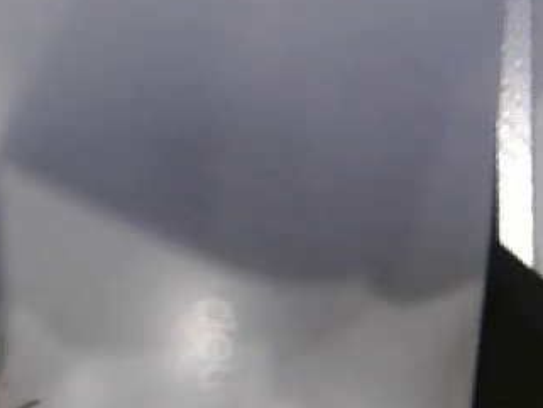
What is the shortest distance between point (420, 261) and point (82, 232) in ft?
0.127

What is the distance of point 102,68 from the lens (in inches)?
3.37

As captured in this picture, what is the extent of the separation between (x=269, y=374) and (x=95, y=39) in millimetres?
46

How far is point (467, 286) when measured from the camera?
100mm

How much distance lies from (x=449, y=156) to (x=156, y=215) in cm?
3.3

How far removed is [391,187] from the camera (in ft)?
0.306

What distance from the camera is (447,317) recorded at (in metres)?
0.102

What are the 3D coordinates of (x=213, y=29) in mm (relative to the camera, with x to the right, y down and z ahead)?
(-6, -18, 84)

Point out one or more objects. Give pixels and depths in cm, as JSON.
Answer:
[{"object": "white eraser", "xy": [208, 73], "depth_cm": 8.6}]

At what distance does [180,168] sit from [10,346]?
3.1 centimetres

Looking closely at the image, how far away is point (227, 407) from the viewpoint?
10.5cm

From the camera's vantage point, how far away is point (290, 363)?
0.103 meters

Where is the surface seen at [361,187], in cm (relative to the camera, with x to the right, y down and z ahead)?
(1.0, -0.2, 9.3)

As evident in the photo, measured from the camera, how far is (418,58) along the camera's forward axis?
0.285 feet

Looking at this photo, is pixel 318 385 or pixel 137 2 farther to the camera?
pixel 318 385

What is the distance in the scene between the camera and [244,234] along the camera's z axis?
0.311 ft
